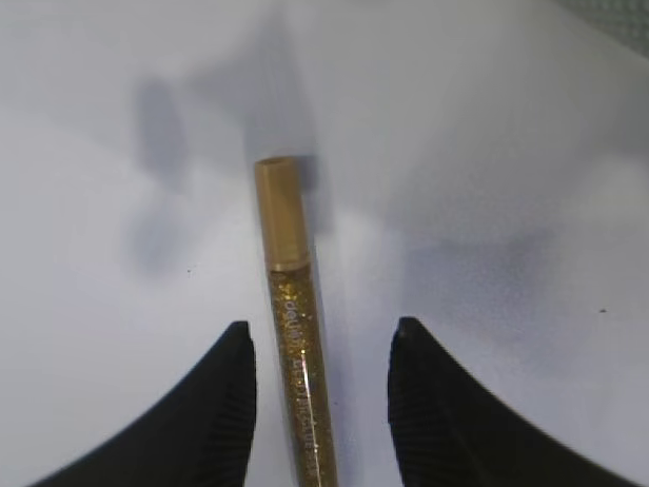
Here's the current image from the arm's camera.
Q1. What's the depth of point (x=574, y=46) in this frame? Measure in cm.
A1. 14.6 cm

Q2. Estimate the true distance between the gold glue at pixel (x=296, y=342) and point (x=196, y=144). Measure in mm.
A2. 67 mm

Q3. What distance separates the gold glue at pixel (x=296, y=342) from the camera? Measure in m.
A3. 0.162 m

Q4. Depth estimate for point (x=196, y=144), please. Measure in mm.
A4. 152 mm

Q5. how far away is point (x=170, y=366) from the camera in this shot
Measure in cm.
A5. 17.8 cm

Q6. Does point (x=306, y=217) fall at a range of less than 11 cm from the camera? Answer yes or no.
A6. No

